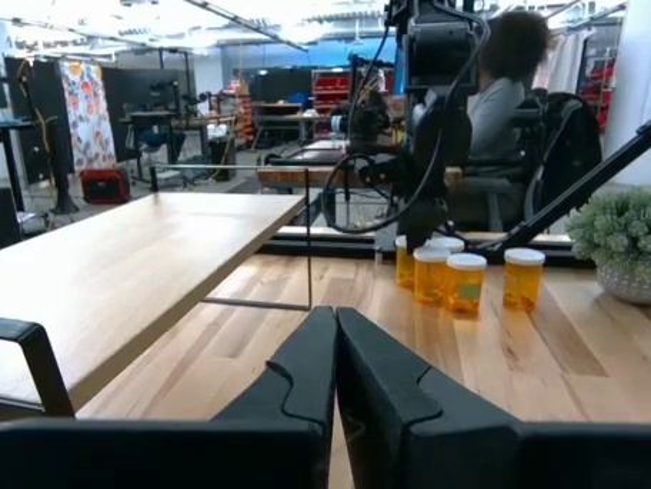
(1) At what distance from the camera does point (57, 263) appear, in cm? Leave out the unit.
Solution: 32.8
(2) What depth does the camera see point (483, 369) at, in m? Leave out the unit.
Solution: 0.459
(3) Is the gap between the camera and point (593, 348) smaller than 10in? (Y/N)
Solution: N
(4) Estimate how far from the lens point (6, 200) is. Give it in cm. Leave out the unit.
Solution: 307.5
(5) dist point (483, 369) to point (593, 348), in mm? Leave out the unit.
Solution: 134
